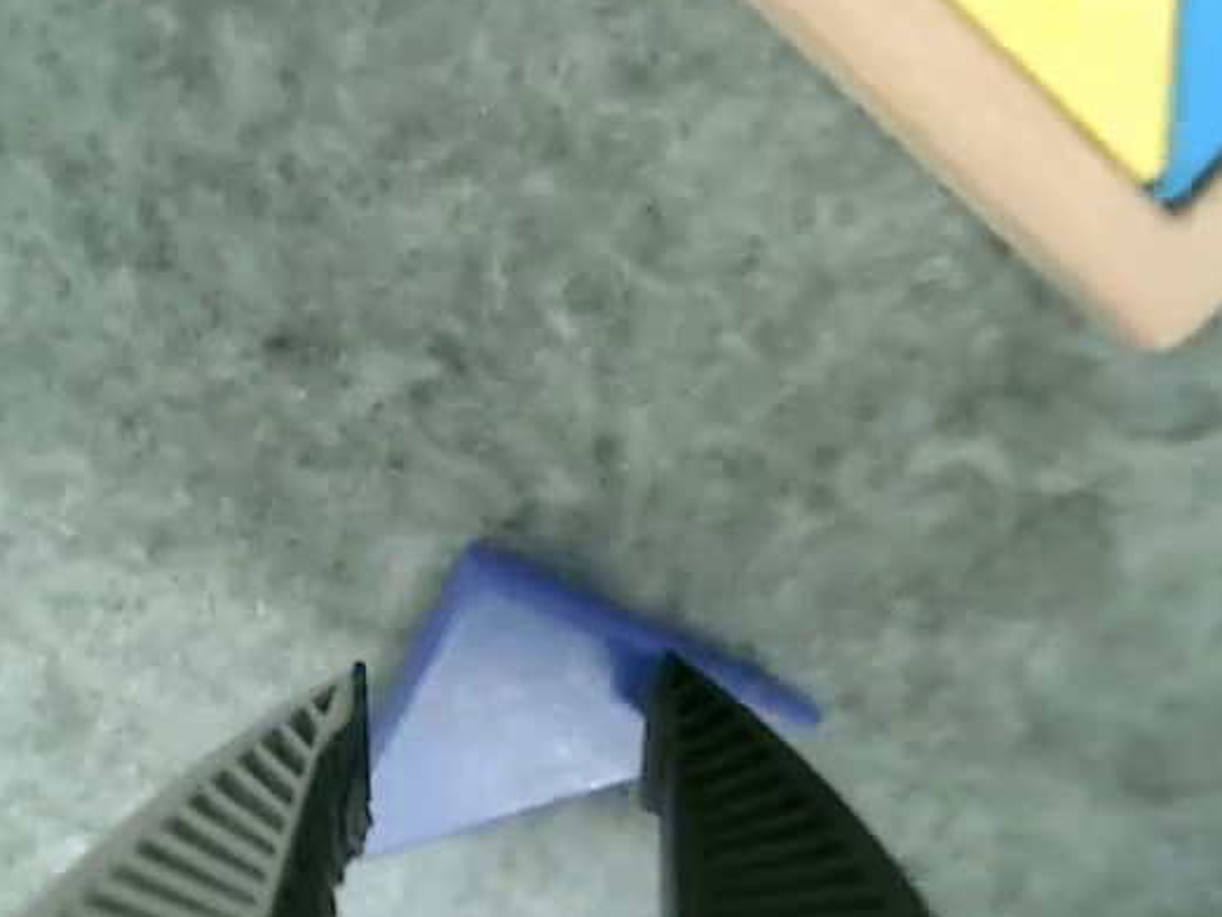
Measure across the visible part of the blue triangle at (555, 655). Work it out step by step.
Real span ≈ 2.9 cm
Opposite edges: (527, 559), (595, 791)
Span in pixels = sqrt((595 - 527)^2 + (791 - 559)^2) = 242 px
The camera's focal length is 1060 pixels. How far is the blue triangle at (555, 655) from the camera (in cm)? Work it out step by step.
Depth = focal length * real span / span in pixels = 1060 * 2.9 / 242 = 12.7 cm
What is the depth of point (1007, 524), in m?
0.122
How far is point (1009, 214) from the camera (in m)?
0.106
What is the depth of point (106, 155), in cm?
11.0
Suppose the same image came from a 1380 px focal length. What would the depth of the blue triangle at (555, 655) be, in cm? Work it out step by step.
Depth = focal length * real span / span in pixels = 1380 * 2.9 / 242 = 16.5 cm
